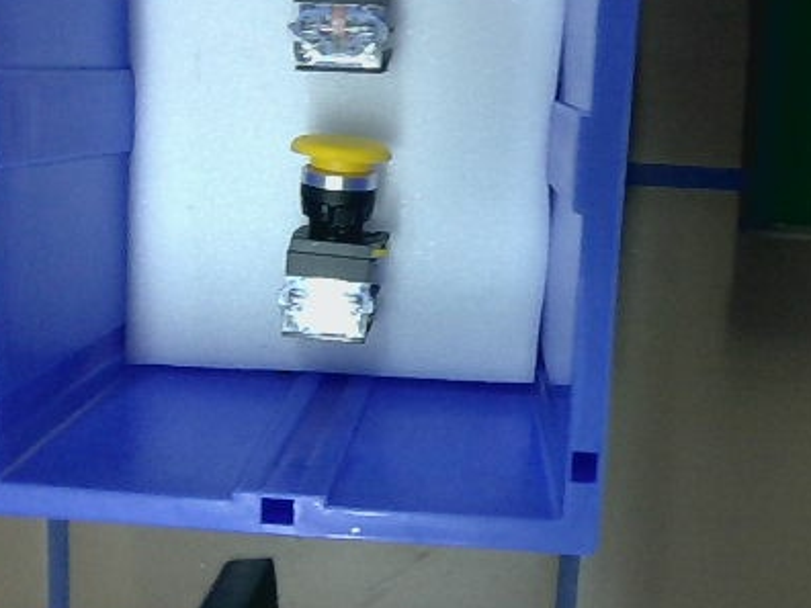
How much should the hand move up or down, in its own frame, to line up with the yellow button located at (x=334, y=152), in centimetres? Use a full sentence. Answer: The up/down move of the end effector in its own frame that lines it up with the yellow button located at (x=334, y=152) is 6.7 cm up.
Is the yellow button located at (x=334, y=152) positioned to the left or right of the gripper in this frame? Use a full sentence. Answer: To center on the yellow button located at (x=334, y=152), the arm must translate left.
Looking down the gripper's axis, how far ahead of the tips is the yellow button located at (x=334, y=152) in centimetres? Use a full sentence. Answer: The axial distance from the jaws to the yellow button located at (x=334, y=152) is 20.7 cm.
